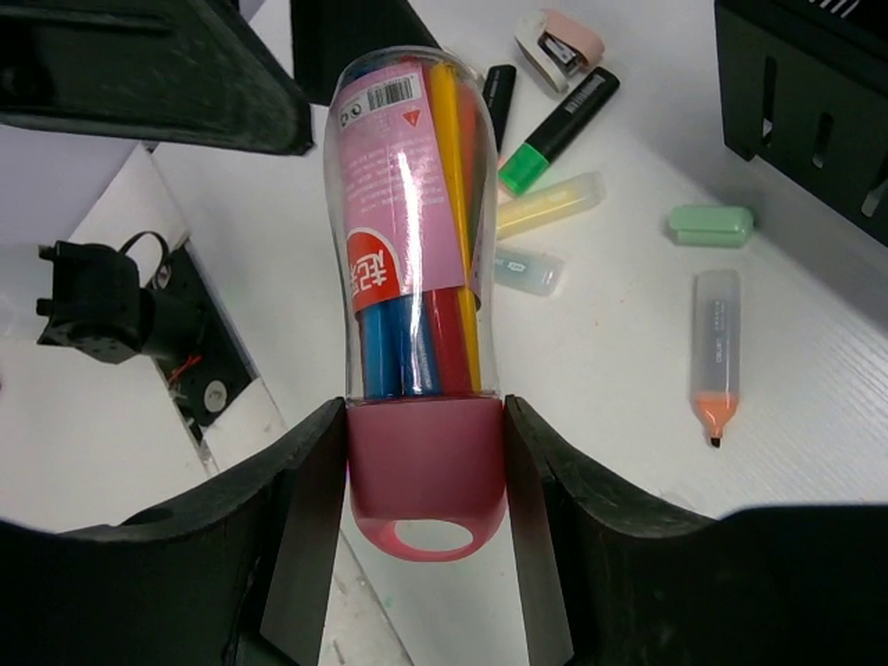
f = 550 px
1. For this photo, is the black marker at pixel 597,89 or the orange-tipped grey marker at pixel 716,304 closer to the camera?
Going with the orange-tipped grey marker.
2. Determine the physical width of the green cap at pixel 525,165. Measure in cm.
3.2 centimeters, roughly.
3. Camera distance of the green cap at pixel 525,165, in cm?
The camera is 39.2 centimeters from the green cap at pixel 525,165.
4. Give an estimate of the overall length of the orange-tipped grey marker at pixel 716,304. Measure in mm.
Somewhere around 103 millimeters.
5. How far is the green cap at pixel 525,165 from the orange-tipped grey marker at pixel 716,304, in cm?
It's about 16.3 centimeters.
